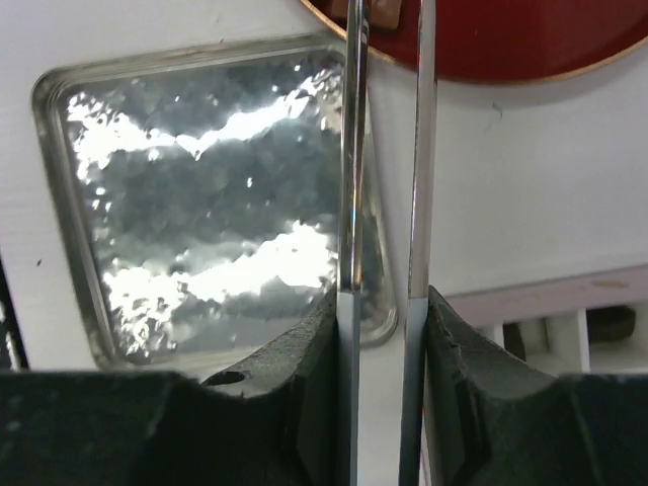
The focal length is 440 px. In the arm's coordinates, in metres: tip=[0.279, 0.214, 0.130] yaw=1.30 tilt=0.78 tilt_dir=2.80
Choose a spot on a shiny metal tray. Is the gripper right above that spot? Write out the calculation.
Shiny metal tray: at (190, 136)
Where the gripper would land: (371, 251)
Offset right in the picture: about -0.104 m
Offset up in the picture: about 0.069 m
Picture right, in the arm's axes = (cos(yaw), sin(yaw)) = (cos(1.30), sin(1.30)) = (0.267, 0.964)
Picture up, in the arm's axes = (-sin(yaw), cos(yaw)) = (-0.964, 0.267)
Move = offset right * picture right + offset up * picture up = -0.104 * (0.267, 0.964) + 0.069 * (-0.964, 0.267) = (-0.094, -0.082) m
Target = tip + move = (0.279, 0.214) + (-0.094, -0.082) = (0.185, 0.132) m
Distance to move = sqrt((-0.094)^2 + (-0.082)^2) = 0.125 m
Lined up (within 0.02 m)? 0.125 >= 0.02, so no
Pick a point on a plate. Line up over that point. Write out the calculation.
Plate: at (509, 41)
Where the gripper would land: (371, 251)
Offset right in the picture: about 0.082 m
Offset up in the picture: about 0.124 m
Picture right, in the arm's axes = (cos(yaw), sin(yaw)) = (cos(1.30), sin(1.30)) = (0.267, 0.964)
Picture up, in the arm's axes = (-sin(yaw), cos(yaw)) = (-0.964, 0.267)
Move = offset right * picture right + offset up * picture up = 0.082 * (0.267, 0.964) + 0.124 * (-0.964, 0.267) = (-0.098, 0.112) m
Target = tip + move = (0.279, 0.214) + (-0.098, 0.112) = (0.181, 0.326) m
Distance to move = sqrt((-0.098)^2 + 0.112^2) = 0.149 m
Lined up already (within 0.02 m)? 0.149 >= 0.02, so no
